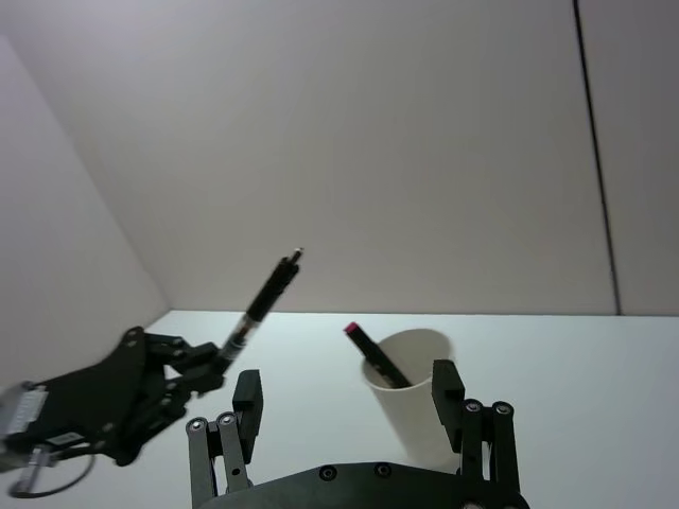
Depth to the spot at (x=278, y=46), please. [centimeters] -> About 51.9 cm.
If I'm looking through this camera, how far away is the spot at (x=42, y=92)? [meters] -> About 0.807 m.
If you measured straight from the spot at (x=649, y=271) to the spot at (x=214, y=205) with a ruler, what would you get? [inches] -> About 24.4 in.
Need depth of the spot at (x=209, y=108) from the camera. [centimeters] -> About 62.4 cm.
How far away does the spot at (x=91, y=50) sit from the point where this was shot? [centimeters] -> About 68.5 cm.
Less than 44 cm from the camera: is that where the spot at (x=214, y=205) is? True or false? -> False.
